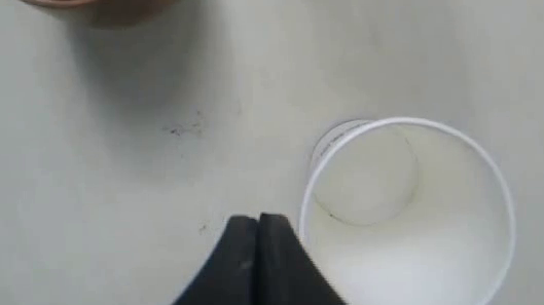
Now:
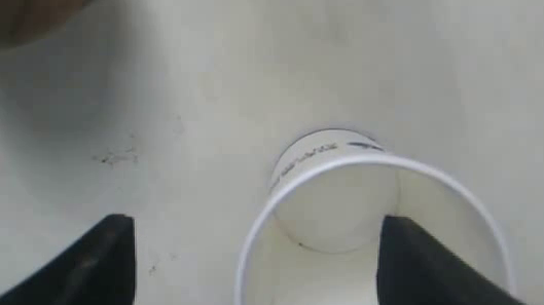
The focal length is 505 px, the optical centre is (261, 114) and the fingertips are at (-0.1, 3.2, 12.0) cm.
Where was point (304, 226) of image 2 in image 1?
[337, 197]
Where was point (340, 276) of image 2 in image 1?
[367, 241]
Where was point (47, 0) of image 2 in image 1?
out of view
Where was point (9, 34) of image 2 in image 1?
[136, 13]
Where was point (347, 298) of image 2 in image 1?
[374, 258]
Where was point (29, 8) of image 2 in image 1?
out of view
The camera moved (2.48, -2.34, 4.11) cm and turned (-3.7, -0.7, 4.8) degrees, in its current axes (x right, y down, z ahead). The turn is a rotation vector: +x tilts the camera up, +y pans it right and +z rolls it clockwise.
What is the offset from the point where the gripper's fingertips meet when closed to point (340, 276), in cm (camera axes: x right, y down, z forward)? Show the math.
Match in image 1: (367, 241)
Lens distortion: small
Without the rotation = (367, 241) rotated by (3.7, 0.7, -4.8) degrees = (381, 198)
Shift in y = 198 - 276 = -78 px
Pixels from centre = 198 - 114 = 84 px
Depth = (focal length * move down - pixels from centre * move ahead) / shift = (505 * (-2.34) - 84 * 4.11) / (-78) = (-1181.7 - 345.24) / (-78) = -1526.94 / (-78) = 19.6 cm
Right of the camera = (x - centre x) * depth / focal length = (340 - 261) * 19.6 / 505 = 3.1 cm
Down from the camera = (y - centre y) * depth / focal length = (276 - 114) * 19.6 / 505 = 6.3 cm
Offset = (right, down, depth) - fingertips = (3.1, 6.3, 19.6) - (-0.1, 3.2, 12.0) = (3.2, 3.1, 7.6) cm
Between the fingers? no
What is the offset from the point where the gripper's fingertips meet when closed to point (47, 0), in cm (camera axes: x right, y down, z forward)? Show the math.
Match in image 1: out of view, so can't triangulate
Estimated depth ~ 15.5 cm
Right of the camera = (x - centre x) * depth / focal length = (47 - 261) * 15.5 / 505 = -6.6 cm
Down from the camera = (y - centre y) * depth / focal length = (0 - 114) * 15.5 / 505 = -3.5 cm
Offset = (right, down, depth) - fingertips = (-6.6, -3.5, 15.5) - (-0.1, 3.2, 12.0) = (-6.5, -6.7, 3.5) cm
Between the fingers? no
